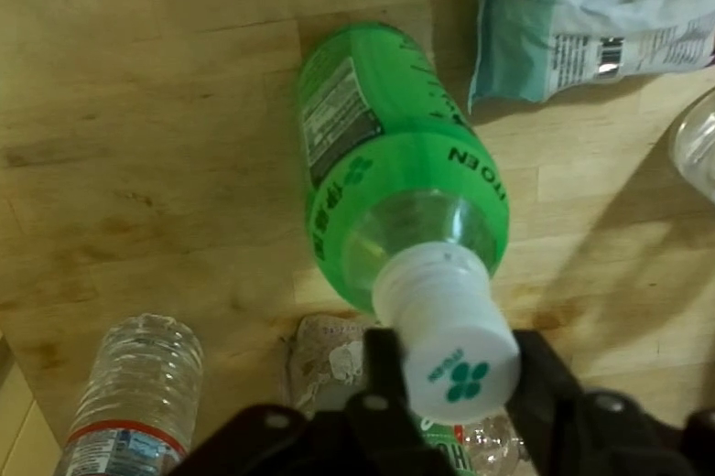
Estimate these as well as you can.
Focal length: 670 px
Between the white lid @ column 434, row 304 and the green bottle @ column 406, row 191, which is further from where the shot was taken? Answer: The green bottle
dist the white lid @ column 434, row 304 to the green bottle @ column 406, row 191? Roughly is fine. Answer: 0.04 m
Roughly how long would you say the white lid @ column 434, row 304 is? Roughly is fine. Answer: 0.05 m
